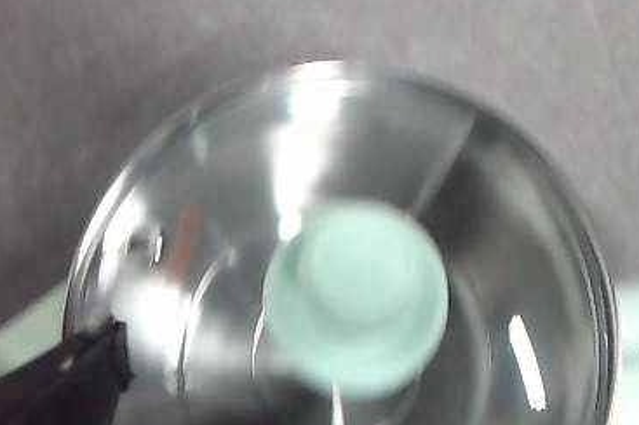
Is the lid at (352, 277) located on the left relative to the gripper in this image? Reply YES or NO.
YES

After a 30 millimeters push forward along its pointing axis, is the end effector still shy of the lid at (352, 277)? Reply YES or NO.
YES

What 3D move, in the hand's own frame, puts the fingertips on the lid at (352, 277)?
left 12 millimeters, down 26 millimeters, forward 65 millimeters

